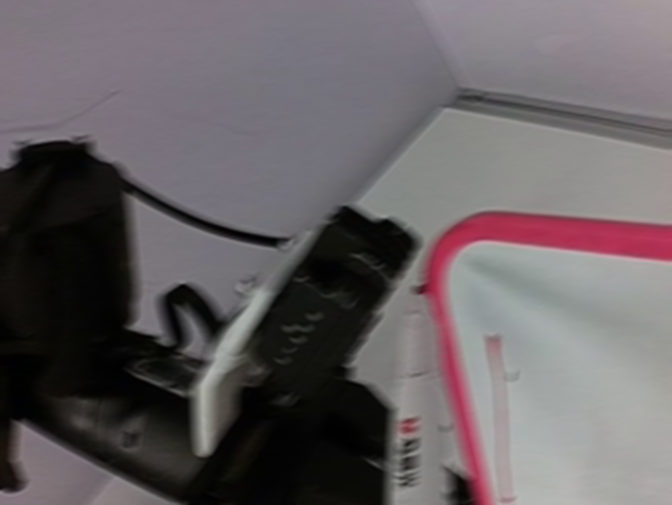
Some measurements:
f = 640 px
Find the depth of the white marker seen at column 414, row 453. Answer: Depth: 102 millimeters.
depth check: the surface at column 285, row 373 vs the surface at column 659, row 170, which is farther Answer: The surface at column 659, row 170 is deeper.
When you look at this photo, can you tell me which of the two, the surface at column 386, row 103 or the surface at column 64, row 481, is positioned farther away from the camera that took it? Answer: I'd go with the surface at column 386, row 103.
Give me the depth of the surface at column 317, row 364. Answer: Looks like 173 millimeters.
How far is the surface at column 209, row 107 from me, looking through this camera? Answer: Maybe 592 millimeters.
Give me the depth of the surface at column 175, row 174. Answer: That's 594 millimeters.
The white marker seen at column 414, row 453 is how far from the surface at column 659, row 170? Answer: Roughly 462 millimeters.
